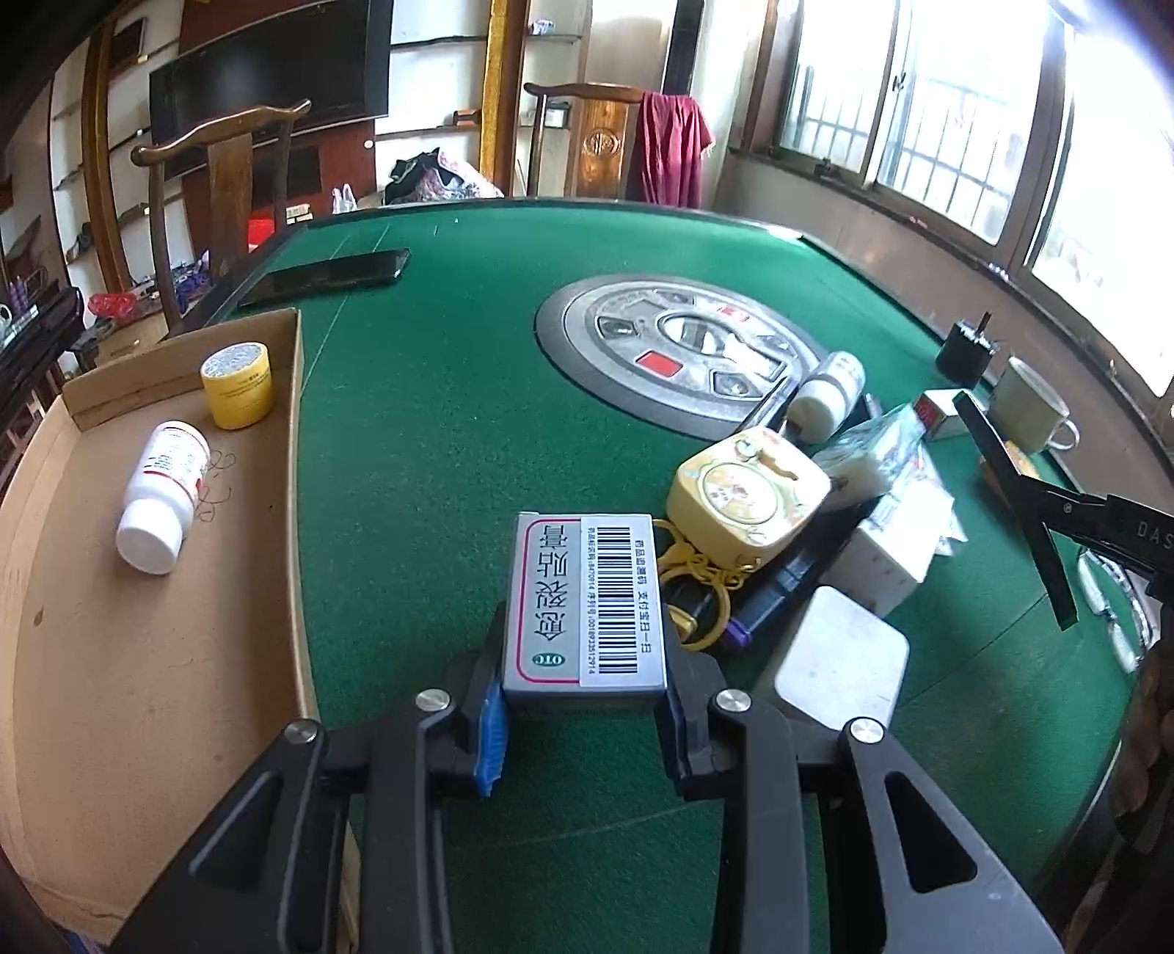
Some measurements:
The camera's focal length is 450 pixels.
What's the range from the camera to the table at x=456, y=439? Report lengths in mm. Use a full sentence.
The table at x=456, y=439 is at a depth of 205 mm.

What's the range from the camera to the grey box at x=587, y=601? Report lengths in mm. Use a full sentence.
The grey box at x=587, y=601 is at a depth of 92 mm.

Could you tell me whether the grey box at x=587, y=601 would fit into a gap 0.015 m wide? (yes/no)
no

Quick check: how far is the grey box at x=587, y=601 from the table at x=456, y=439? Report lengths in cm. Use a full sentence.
Measured in 3D, the distance from the grey box at x=587, y=601 to the table at x=456, y=439 is 13.7 cm.

